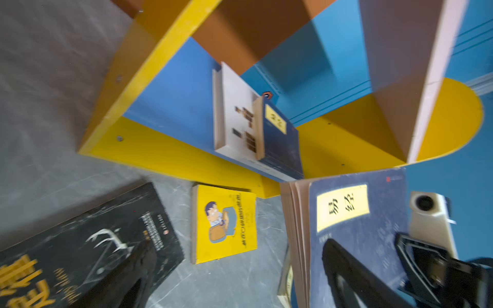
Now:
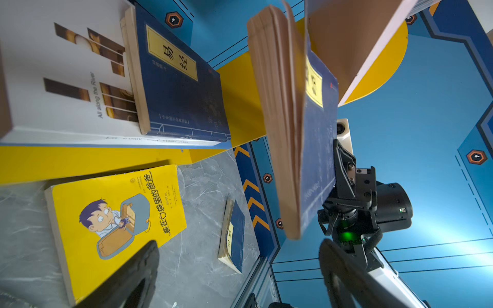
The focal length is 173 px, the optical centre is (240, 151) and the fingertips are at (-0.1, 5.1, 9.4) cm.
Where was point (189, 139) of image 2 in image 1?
[277, 170]
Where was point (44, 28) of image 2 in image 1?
[232, 108]
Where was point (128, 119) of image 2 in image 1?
[252, 150]
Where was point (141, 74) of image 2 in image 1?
[262, 128]
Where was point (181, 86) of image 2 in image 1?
[277, 136]
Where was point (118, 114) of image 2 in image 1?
[249, 147]
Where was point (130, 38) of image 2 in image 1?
[257, 110]
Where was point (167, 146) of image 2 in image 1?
[262, 173]
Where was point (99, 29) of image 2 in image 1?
[245, 107]
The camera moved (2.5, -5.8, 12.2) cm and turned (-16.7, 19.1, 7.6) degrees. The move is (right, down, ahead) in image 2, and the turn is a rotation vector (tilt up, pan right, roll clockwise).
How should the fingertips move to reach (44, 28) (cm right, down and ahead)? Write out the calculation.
Match in image 1: (232, 108)
Lens distortion: small
Without the rotation = (232, 108) rotated by (16.7, -19.1, -7.6) degrees = (154, 47)
Parallax in x = 154 - 44 = 110 px
Pixels from centre = 154 - 240 = -86 px
Depth = (focal length * move right - pixels from centre * move ahead) / parallax = (173 * 2.5 - (-86) * 12.2) / 110 = (432.5 - (-1049.2)) / 110 = 1481.7 / 110 = 13.5 cm
Right of the camera ≈ -15.3 cm
Down from the camera ≈ -9.0 cm
From the fingertips = (right, down, depth) - fingertips = (-15.3, -9.0, 13.5) - (-0.1, 5.1, 9.4) = (-15.2, -14.1, 4.1) cm
If I closed now, would that point be between the fingertips? no
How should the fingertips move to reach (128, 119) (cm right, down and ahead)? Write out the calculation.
Match in image 1: (252, 150)
Lens distortion: small
Without the rotation = (252, 150) rotated by (16.7, -19.1, -7.6) degrees = (188, 99)
Parallax in x = 188 - 128 = 60 px
Pixels from centre = 188 - 240 = -52 px
Depth = (focal length * move right - pixels from centre * move ahead) / parallax = (173 * 2.5 - (-52) * 12.2) / 60 = (432.5 - (-634.4)) / 60 = 1066.9 / 60 = 17.8 cm
Right of the camera ≈ -11.5 cm
Down from the camera ≈ -3.1 cm
From the fingertips = (right, down, depth) - fingertips = (-11.5, -3.1, 17.8) - (-0.1, 5.1, 9.4) = (-11.4, -8.2, 8.4) cm
If I closed now, would that point be between the fingertips? no
